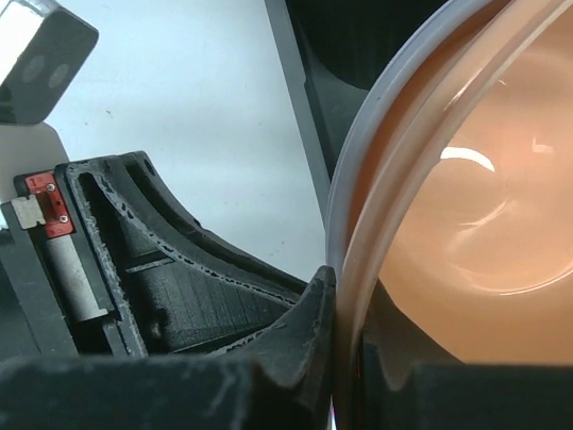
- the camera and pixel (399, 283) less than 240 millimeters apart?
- yep
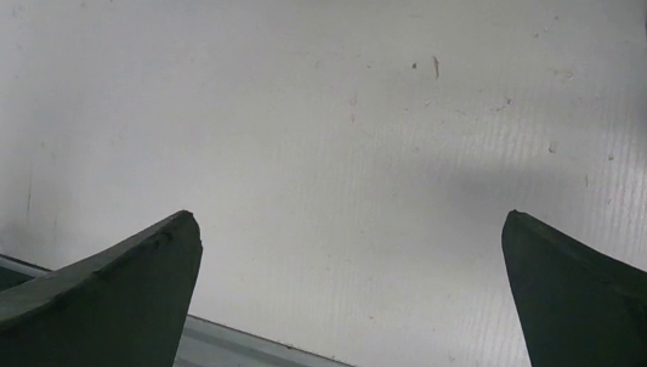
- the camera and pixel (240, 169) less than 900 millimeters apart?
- yep
